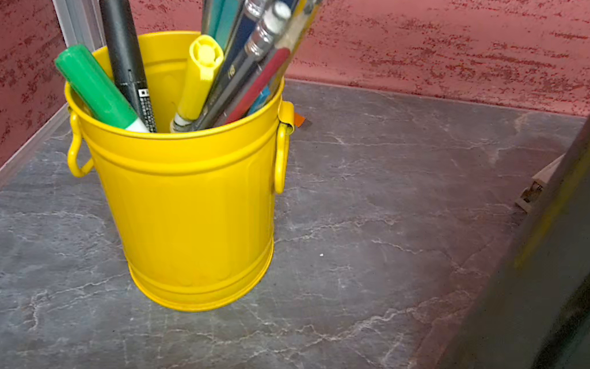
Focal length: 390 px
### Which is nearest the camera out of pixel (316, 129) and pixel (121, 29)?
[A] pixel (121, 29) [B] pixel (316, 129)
A

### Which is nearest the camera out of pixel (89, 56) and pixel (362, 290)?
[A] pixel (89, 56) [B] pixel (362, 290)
A

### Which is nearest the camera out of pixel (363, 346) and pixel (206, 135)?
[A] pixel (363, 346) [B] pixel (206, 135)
B

